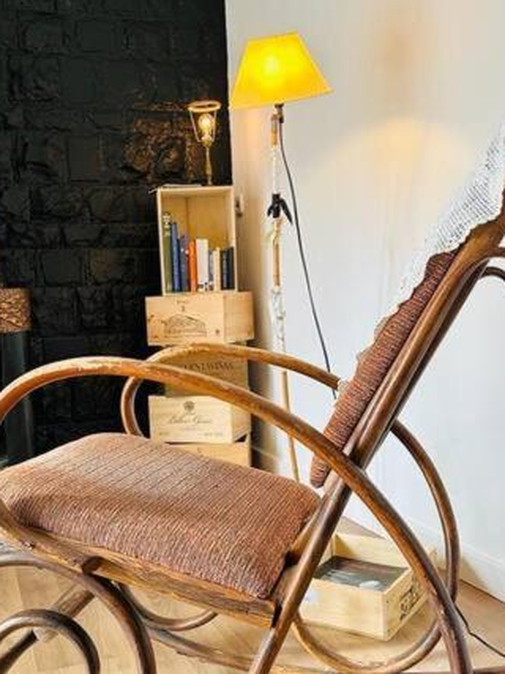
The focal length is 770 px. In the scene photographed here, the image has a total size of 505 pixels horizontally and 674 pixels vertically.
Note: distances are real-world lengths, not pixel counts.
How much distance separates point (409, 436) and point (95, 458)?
611 mm

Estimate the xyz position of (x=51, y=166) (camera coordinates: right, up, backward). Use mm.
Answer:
(-828, 700, -3150)

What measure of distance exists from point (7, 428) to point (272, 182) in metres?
1.31

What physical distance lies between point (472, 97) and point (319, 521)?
1.35 m

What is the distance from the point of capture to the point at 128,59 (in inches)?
129

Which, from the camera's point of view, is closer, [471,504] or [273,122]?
[471,504]

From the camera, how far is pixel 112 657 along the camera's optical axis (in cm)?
169

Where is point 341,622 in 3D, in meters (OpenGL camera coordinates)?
(0.21, -0.67, -1.80)

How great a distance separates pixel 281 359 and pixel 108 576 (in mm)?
591

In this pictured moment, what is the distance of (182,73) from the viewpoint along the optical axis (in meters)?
3.37

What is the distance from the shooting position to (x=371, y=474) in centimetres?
250

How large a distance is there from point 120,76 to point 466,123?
1.73 m

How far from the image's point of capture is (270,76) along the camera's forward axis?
238cm

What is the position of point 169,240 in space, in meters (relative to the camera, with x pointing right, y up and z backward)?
(-0.33, 0.38, -3.02)

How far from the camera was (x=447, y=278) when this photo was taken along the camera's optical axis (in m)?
1.05

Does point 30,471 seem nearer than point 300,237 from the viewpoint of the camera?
Yes

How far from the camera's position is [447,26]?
2.09 m

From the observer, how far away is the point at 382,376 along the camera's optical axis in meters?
1.10

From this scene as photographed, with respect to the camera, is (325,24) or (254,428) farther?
(254,428)

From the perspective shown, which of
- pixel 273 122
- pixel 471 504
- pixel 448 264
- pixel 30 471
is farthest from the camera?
pixel 273 122

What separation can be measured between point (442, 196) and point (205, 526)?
133cm

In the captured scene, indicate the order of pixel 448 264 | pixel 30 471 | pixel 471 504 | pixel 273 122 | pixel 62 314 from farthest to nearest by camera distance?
pixel 62 314, pixel 273 122, pixel 471 504, pixel 30 471, pixel 448 264

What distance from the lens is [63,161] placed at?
318 cm
